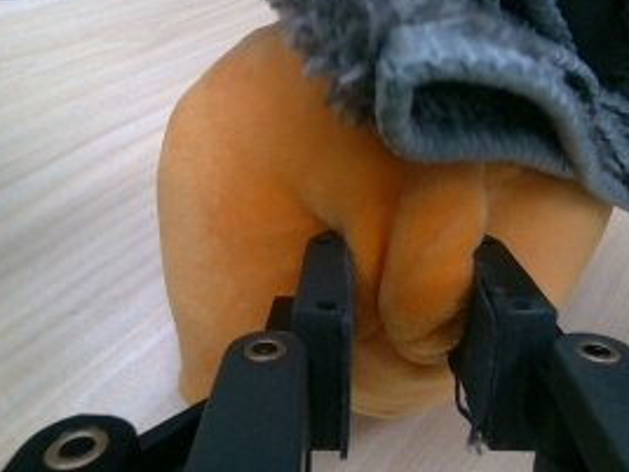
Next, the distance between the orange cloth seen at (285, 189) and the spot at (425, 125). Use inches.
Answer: The distance from the orange cloth seen at (285, 189) to the spot at (425, 125) is 1.1 inches.
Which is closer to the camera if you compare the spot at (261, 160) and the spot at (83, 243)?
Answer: Comparing how far the spot at (261, 160) and the spot at (83, 243) are from the camera, the nearer is the spot at (261, 160).
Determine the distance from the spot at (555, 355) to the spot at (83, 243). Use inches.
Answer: As the crow flies, the spot at (555, 355) to the spot at (83, 243) is 6.8 inches.
